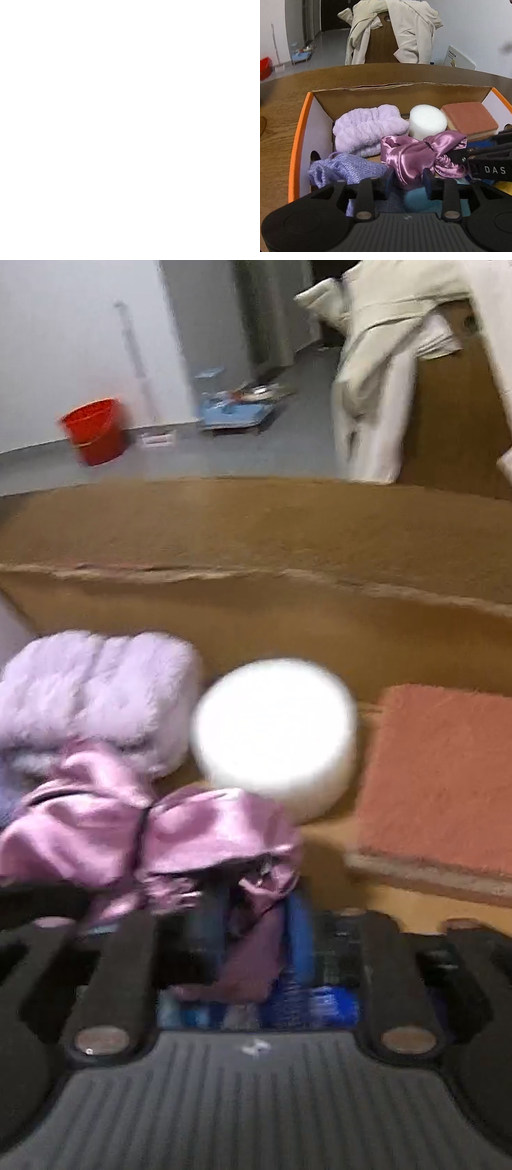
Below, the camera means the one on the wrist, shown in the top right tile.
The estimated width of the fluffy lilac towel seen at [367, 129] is 65 millimetres.
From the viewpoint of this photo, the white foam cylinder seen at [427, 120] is 223 millimetres away.
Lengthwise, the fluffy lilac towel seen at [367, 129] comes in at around 98 millimetres.
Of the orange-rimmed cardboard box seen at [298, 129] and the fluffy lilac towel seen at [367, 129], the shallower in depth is the orange-rimmed cardboard box.
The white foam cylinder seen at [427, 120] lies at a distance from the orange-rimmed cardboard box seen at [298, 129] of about 173 millimetres.
